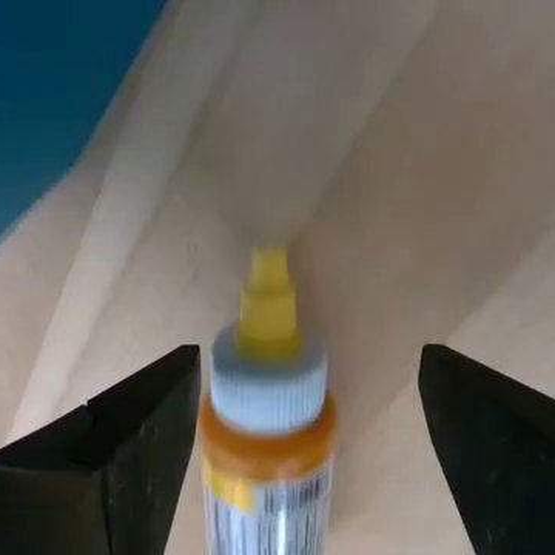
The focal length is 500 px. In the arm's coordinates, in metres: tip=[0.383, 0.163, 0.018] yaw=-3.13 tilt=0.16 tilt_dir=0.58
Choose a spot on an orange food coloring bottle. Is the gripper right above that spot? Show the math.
Orange food coloring bottle: pixel (264, 449)
Going straight down, the gripper lands at: (314, 369)
Offset right in the image: about -0.010 m
Offset up in the image: about -0.016 m
Image right, in the arm's axes = (cos(yaw), sin(yaw)) = (cos(-3.13), sin(-3.13)) = (-1.000, -0.012)
Image up, in the arm's axes = (-sin(yaw), cos(yaw)) = (0.012, -1.000)
Move = offset right * image right + offset up * image up = -0.010 * (-1.000, -0.012) + (-0.016) * (0.012, -1.000) = (0.010, 0.016) m
Target = tip + move = (0.383, 0.163) + (0.010, 0.016) = (0.393, 0.179) m
Distance to move = sqrt(0.010^2 + 0.016^2) = 0.019 m
Lined up (within 0.02 m)? 0.019 < 0.02, so yes
